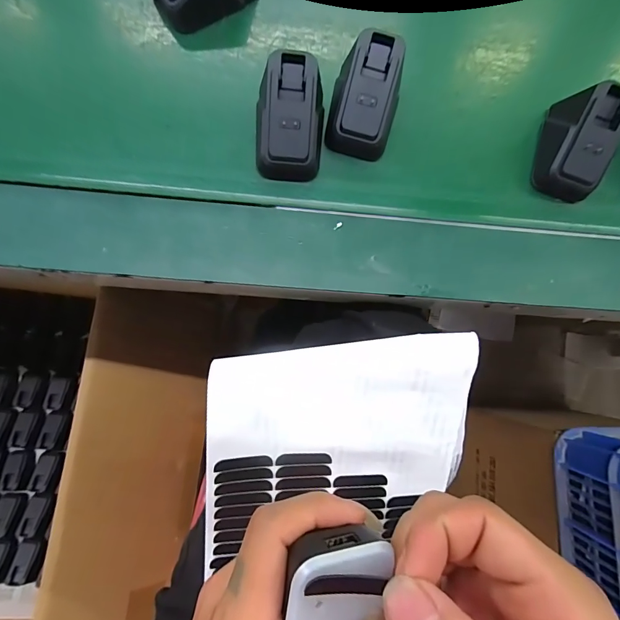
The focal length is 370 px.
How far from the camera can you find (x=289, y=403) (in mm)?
235

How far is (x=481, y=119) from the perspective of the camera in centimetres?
27.4

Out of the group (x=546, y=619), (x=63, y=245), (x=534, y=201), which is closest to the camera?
(x=546, y=619)

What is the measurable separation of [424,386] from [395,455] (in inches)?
2.13

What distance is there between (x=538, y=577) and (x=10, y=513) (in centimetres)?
79.9

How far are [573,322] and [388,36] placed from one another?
40.32 inches

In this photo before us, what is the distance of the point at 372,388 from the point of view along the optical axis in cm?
24.0

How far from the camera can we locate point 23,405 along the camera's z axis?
0.641 meters

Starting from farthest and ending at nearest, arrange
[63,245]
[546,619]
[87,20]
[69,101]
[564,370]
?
[69,101], [87,20], [564,370], [63,245], [546,619]

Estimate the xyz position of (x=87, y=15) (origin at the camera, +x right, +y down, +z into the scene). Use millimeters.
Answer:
(-839, -1112, 1404)

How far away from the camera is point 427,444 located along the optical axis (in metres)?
0.254

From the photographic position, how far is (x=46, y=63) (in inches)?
57.84

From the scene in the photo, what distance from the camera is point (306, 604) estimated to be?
0.130m

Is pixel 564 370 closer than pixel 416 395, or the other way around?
pixel 416 395

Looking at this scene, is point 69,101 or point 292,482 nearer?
point 292,482

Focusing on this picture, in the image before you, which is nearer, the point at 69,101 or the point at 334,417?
the point at 334,417

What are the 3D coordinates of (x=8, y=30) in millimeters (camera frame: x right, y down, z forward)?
(-1077, -997, 1329)

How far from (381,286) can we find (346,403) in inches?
3.11

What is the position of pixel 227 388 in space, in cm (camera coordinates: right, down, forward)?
(-5.0, 4.8, 22.6)

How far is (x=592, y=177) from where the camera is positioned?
0.823ft

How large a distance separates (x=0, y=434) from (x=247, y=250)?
685mm

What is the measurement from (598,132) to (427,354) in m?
0.184

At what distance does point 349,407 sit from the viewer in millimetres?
241
